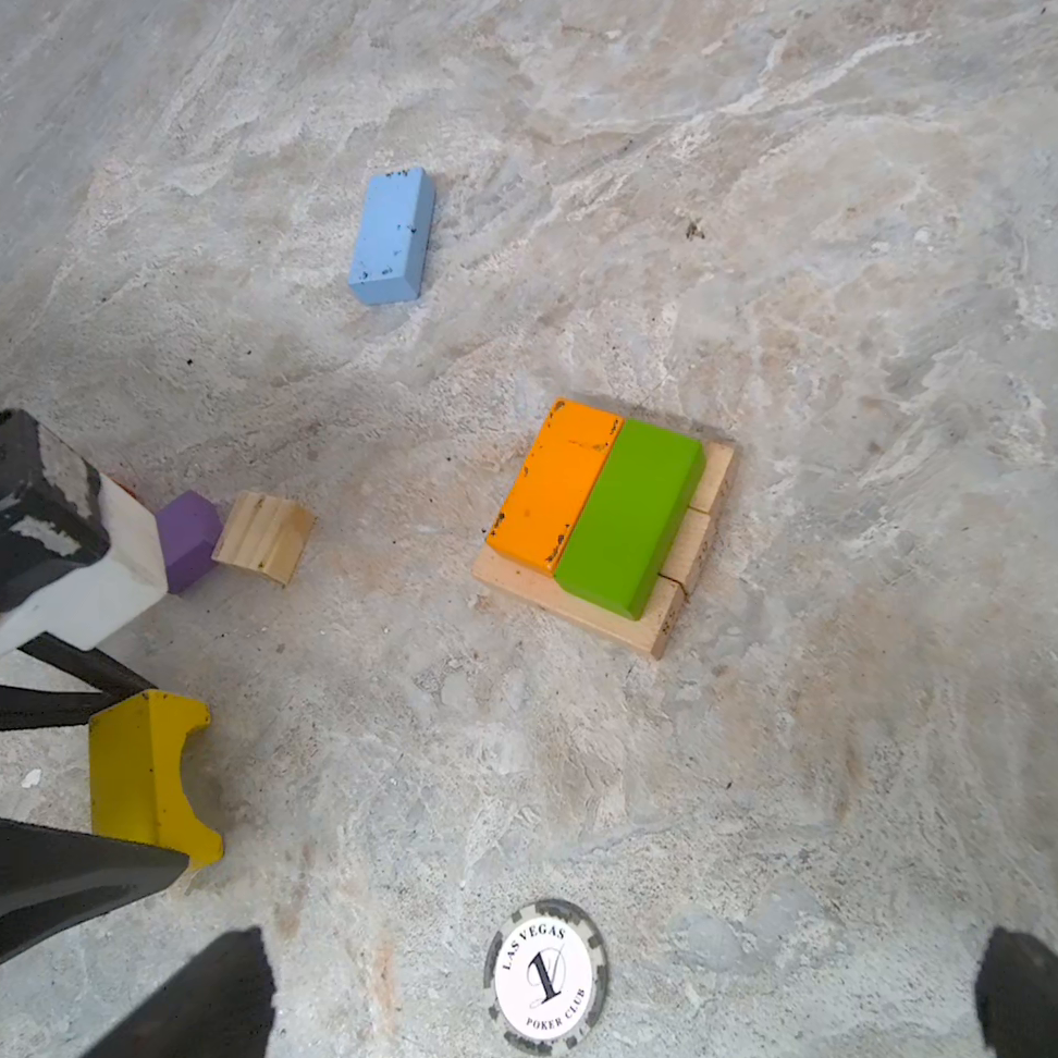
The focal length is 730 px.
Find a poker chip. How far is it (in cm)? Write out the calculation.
Pixel: (545, 973)
Edge pixels: (489, 975), (605, 975)
Span in the image = 605 - 489 = 116 px
Real span ≈ 3.8 cm
Depth = focal length * real span / span in the image = 730 * 3.8 / 116 = 23.9 cm
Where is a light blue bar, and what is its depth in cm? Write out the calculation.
Pixel: (391, 236)
Edge pixels: (380, 305), (409, 169)
Span in the image = sqrt((409 - 380)^2 + (305 - 169)^2) = 139 px
Real span ≈ 6.6 cm
Depth = focal length * real span / span in the image = 730 * 6.6 / 139 = 34.7 cm
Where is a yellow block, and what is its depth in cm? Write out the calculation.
Pixel: (143, 780)
Edge pixels: (142, 692), (159, 847)
Span in the image = sqrt((159 - 142)^2 + (847 - 692)^2) = 156 px
Real span ≈ 5.2 cm
Depth = focal length * real span / span in the image = 730 * 5.2 / 156 = 24.3 cm
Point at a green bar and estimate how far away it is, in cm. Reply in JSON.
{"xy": [630, 516], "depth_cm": 24.6}
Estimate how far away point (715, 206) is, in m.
0.32
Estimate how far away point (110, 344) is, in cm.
38.2
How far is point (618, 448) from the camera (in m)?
0.26
